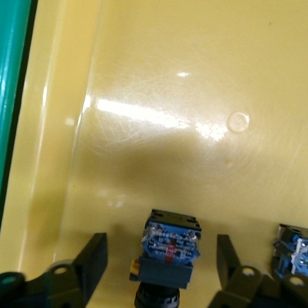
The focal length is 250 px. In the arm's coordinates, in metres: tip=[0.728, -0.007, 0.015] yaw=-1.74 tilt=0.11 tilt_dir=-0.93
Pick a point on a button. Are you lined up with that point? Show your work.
Button: at (167, 247)
Where the gripper would land: (163, 245)
Gap right in the image: about 0.003 m
Gap up in the image: about 0.002 m
Image right, in the arm's axes = (cos(yaw), sin(yaw)) = (cos(-1.74), sin(-1.74)) = (-0.168, -0.986)
Image up, in the arm's axes = (-sin(yaw), cos(yaw)) = (0.986, -0.168)
Move = gap right * image right + gap up * image up = 0.003 * (-0.168, -0.986) + 0.002 * (0.986, -0.168) = (0.001, -0.003) m
Target = tip + move = (0.728, -0.007) + (0.001, -0.003) = (0.729, -0.010) m
Length of the move = sqrt(0.001^2 + (-0.003)^2) = 0.003 m
Lined up (within 0.02 m)? 0.003 < 0.02, so yes
